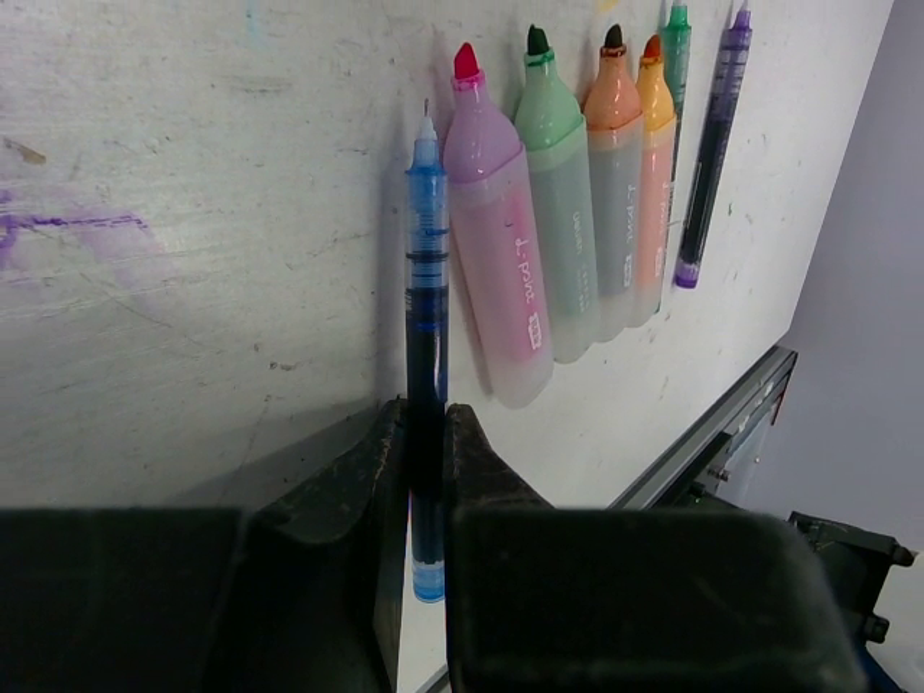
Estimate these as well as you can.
* **the blue pen seen at column 428, row 208 span:** 125 mm.
* **range the blue pen seen at column 428, row 208 to the pink marker seen at column 493, row 217:** 22 mm.
* **the slim green pen seen at column 674, row 32 depth:** 185 mm.
